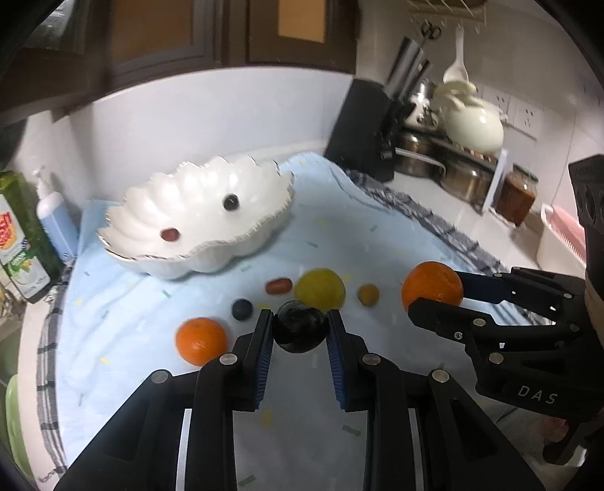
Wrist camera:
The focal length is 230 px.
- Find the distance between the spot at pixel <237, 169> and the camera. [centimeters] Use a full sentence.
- The camera depth at the spot at pixel <237, 169> is 39.0 cm.
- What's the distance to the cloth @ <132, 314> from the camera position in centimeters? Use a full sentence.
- The distance from the camera to the cloth @ <132, 314> is 21.0 cm.
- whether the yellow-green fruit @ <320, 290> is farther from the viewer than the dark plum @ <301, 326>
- yes
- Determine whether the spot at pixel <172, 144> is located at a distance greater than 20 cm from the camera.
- yes
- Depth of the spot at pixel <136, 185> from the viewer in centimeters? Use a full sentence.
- The estimated depth of the spot at pixel <136, 185> from the camera is 34.8 cm.
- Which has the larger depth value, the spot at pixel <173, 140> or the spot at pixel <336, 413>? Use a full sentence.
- Of the spot at pixel <173, 140> and the spot at pixel <336, 413>, the camera is farther from the spot at pixel <173, 140>.
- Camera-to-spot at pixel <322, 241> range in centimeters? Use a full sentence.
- Seen from the camera, the spot at pixel <322, 241> lies at a depth of 31.2 cm.
